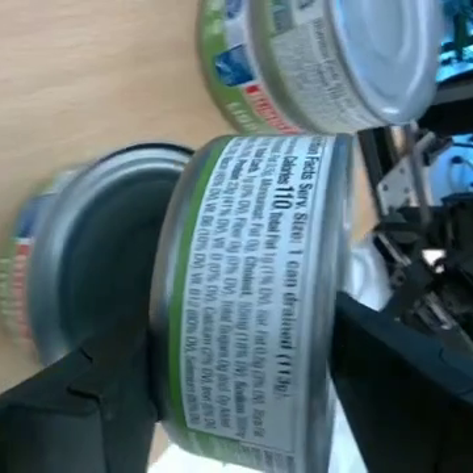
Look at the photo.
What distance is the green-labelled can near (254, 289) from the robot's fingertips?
2.7 cm.
